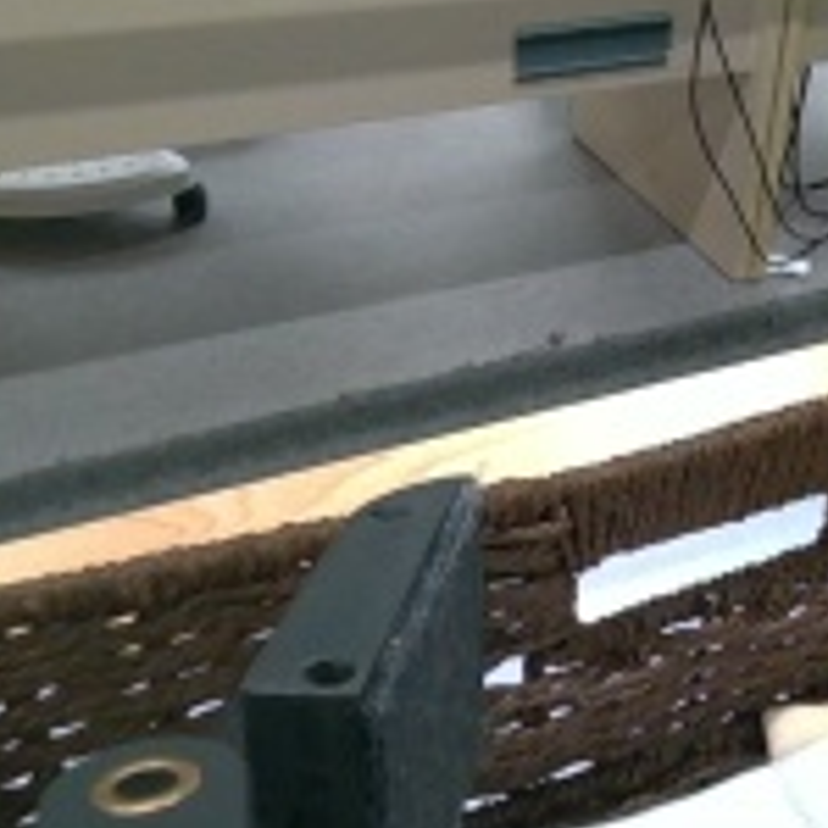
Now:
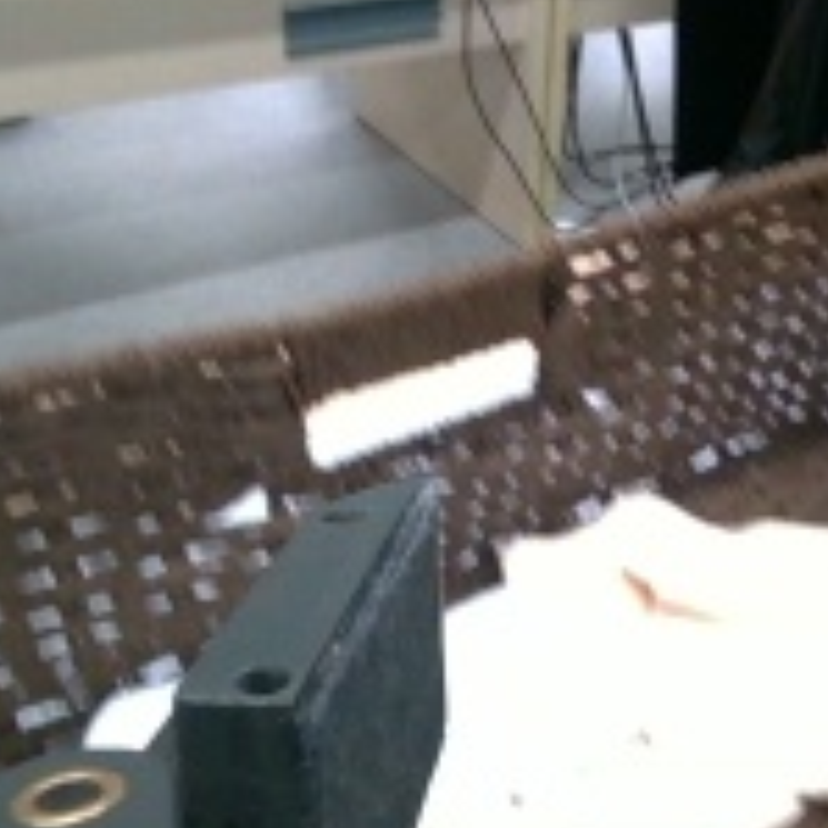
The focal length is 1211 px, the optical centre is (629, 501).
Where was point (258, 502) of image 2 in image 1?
[514, 666]
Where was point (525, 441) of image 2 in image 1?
[807, 601]
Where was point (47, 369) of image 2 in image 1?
[310, 534]
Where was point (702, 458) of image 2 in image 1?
out of view
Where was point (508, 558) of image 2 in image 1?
[774, 727]
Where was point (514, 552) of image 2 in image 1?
[781, 721]
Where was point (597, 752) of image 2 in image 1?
out of view
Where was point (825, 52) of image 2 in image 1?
out of view
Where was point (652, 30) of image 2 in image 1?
out of view
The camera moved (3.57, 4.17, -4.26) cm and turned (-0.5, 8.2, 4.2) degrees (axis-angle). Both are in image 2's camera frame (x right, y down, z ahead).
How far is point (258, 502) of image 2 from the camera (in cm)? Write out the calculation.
In image 1: (514, 666)
Lens distortion: small
With the camera's turn undone = (514, 666) rotated by (0.5, -8.2, -4.2) degrees = (348, 674)
Shift in y = 674 - 502 = 172 px
Pixels from centre = 674 - 501 = 173 px
Depth = (focal length * move down - pixels from centre * move ahead) / shift = (1211 * 4.17 - 173 * (-4.26)) / 172 = (5049.87 - (-736.98)) / 172 = 5786.85 / 172 = 33.6 cm
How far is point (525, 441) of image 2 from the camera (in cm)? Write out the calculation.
In image 1: (807, 601)
Lens distortion: small
With the camera's turn undone = (807, 601) rotated by (0.5, -8.2, -4.2) degrees = (639, 582)
Shift in y = 582 - 441 = 141 px
Pixels from centre = 582 - 501 = 81 px
Depth = (focal length * move down - pixels from centre * move ahead) / shift = (1211 * 4.17 - 81 * (-4.26)) / 141 = (5049.87 - (-345.06)) / 141 = 5394.93 / 141 = 38.3 cm
